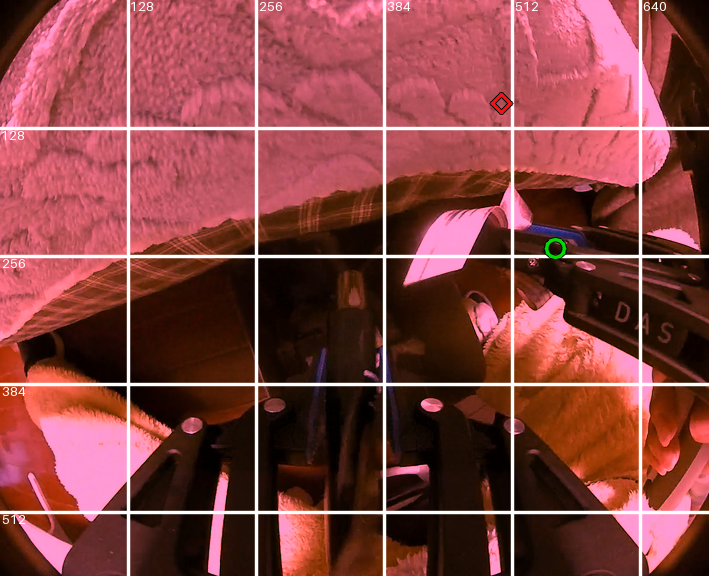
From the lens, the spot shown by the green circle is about 0.074 m away.
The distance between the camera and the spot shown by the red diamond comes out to 0.088 m.
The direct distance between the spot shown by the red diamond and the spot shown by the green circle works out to 0.070 m.
